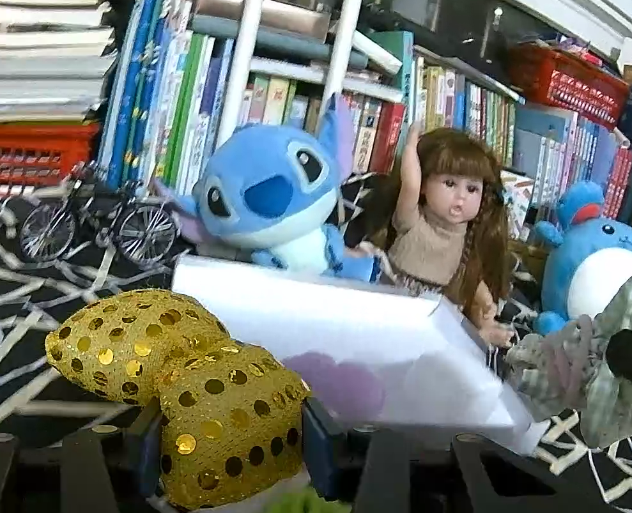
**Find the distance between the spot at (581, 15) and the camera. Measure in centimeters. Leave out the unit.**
76.9

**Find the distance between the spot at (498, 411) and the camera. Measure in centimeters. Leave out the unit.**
34.2

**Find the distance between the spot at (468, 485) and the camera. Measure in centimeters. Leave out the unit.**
7.4

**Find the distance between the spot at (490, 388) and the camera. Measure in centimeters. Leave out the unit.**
34.6

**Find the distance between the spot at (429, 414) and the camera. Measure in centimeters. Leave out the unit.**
33.0

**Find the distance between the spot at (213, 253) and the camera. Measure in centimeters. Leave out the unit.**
53.8

